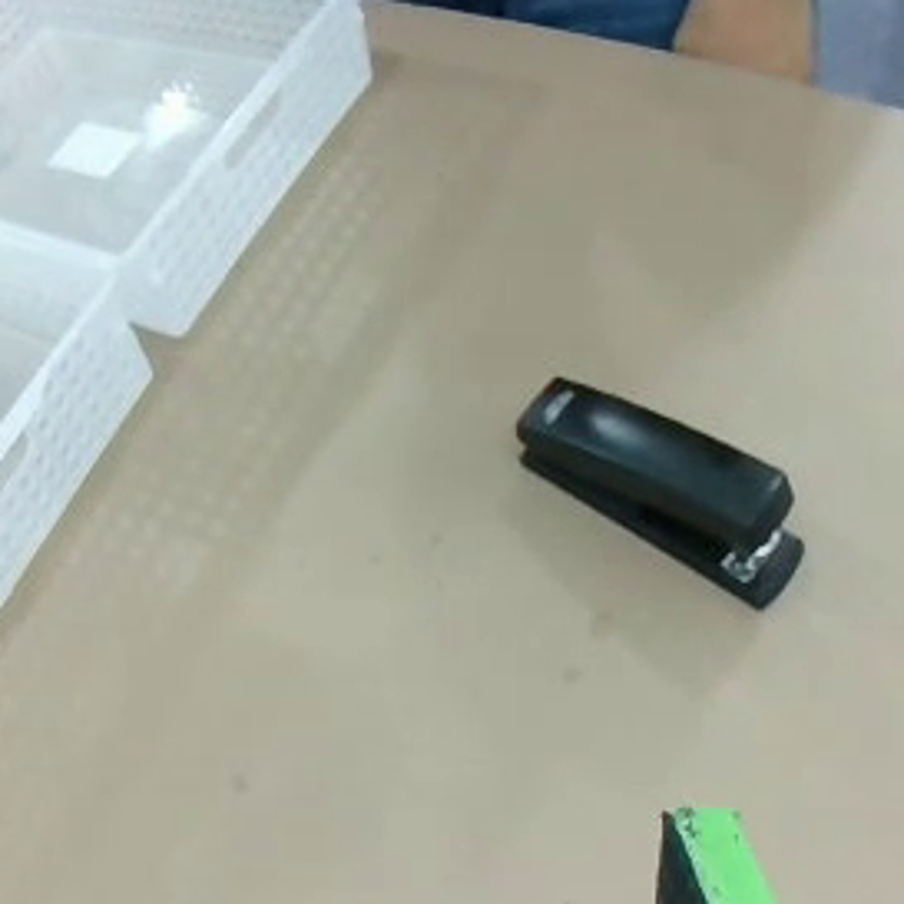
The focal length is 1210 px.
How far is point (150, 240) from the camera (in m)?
0.50
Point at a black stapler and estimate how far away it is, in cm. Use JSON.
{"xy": [683, 491], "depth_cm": 42.1}
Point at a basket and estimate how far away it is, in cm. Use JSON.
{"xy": [124, 97], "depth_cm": 65.4}
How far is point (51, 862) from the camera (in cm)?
46.2
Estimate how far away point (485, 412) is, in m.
0.51
